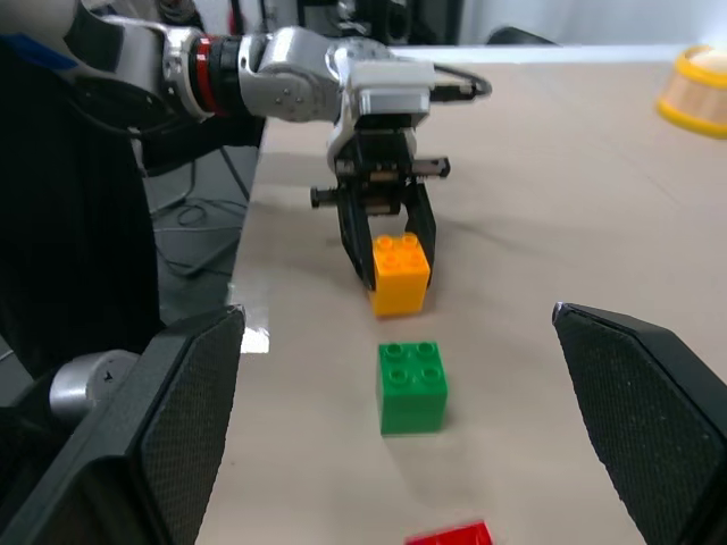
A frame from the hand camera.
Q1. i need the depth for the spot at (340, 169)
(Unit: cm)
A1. 29.4 centimetres

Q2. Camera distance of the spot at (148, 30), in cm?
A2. 32.0 centimetres

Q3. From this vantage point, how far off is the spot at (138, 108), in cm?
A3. 34.1 centimetres

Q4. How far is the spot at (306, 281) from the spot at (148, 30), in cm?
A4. 21.4 centimetres

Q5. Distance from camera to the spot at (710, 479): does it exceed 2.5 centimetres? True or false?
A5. True

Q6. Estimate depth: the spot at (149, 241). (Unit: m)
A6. 0.916 metres

